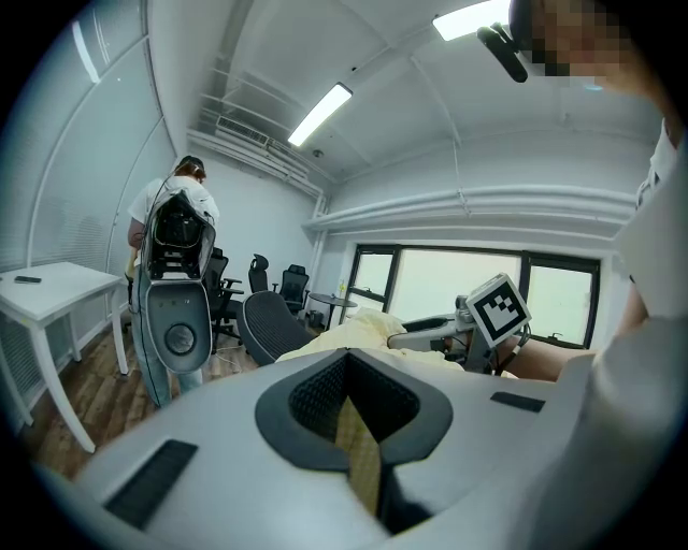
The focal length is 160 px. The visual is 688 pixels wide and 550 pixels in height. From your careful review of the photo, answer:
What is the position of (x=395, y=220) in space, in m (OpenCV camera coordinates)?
(0.793, -0.831, 2.463)

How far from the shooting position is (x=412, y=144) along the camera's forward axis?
7.346 feet

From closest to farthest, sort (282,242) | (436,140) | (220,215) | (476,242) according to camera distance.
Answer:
(476,242) → (436,140) → (220,215) → (282,242)

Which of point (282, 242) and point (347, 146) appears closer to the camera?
point (347, 146)

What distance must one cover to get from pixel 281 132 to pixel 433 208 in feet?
10.549

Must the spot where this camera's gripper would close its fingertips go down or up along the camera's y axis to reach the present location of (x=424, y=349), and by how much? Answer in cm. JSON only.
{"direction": "down", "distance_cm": 6.4}

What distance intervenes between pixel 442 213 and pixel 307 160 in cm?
296.7

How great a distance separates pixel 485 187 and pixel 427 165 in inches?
54.73

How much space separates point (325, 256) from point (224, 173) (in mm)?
2868

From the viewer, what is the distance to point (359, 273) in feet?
11.218

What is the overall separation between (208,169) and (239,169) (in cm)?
64.8

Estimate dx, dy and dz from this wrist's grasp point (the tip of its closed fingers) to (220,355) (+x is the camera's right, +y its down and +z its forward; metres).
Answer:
(-1.466, 0.916, 1.396)

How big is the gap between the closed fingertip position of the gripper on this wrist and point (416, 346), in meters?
0.166

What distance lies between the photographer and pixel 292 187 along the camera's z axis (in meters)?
3.548

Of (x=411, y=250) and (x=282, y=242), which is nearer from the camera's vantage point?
(x=411, y=250)

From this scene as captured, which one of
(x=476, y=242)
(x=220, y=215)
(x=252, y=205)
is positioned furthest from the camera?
(x=252, y=205)

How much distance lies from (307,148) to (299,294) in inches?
124.35

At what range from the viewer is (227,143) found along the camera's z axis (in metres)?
2.051

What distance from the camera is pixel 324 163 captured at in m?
3.357

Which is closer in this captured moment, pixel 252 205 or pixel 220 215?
pixel 220 215

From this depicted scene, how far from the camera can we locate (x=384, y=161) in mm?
2749

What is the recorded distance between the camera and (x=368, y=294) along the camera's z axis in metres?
3.132

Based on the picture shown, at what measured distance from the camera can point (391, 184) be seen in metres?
2.587

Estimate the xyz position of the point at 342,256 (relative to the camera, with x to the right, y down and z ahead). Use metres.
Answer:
(-0.062, -0.349, 3.404)

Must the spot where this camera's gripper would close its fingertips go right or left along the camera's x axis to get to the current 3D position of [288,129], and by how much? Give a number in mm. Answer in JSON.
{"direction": "left", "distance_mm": 965}

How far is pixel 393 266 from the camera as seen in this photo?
2.792 meters

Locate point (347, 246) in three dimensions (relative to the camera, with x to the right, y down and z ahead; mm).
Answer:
(51, -546, 3344)
